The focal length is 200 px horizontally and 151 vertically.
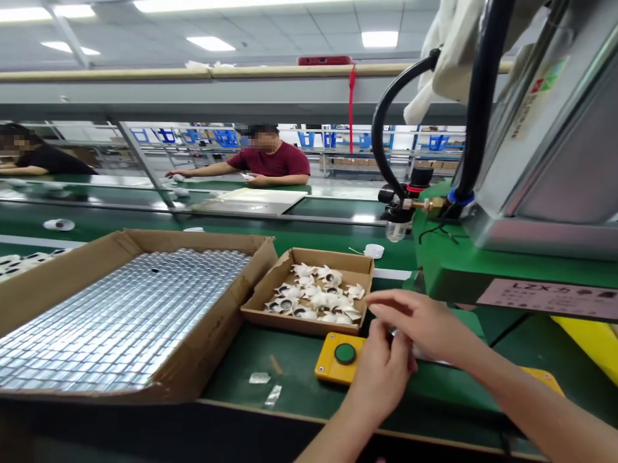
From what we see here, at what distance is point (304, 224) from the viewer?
139.9 centimetres

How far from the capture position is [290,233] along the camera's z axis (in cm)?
150.1

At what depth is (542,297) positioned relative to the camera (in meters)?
0.09

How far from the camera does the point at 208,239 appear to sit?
566mm

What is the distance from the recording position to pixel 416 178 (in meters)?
0.26

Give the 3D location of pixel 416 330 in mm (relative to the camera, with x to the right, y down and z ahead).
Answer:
(106, 132, 188)

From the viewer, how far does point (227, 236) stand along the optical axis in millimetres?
546

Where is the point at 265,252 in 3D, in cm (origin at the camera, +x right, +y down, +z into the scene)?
(-9.1, 6.0, 47.4)

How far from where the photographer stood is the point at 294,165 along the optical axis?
1.46 metres

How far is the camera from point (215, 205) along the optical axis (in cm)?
98.7

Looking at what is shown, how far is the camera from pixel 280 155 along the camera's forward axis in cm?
148.6
